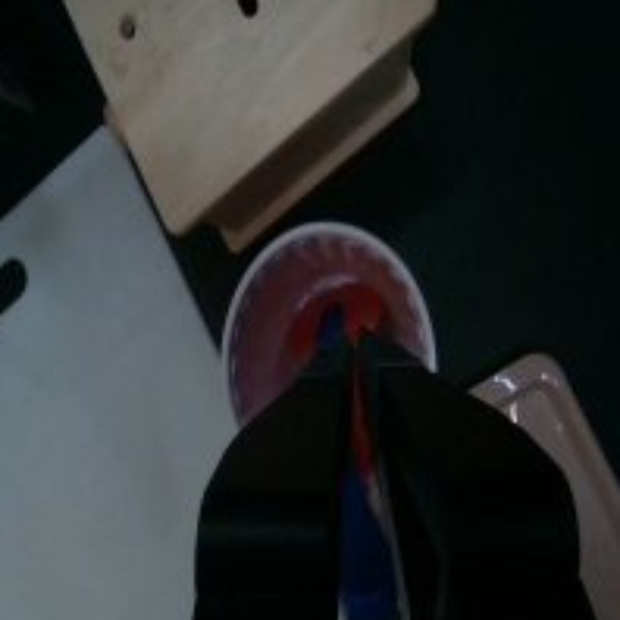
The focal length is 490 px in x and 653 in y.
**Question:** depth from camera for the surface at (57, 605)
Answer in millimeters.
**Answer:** 362 millimeters

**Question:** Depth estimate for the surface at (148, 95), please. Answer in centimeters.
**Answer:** 24.8 centimeters

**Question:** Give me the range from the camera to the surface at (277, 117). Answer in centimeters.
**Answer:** 24.0 centimeters

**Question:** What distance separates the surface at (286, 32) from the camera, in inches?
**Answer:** 9.4 inches

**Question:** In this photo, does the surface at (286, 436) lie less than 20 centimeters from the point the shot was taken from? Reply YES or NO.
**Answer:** YES

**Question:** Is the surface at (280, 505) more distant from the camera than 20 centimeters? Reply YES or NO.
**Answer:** NO

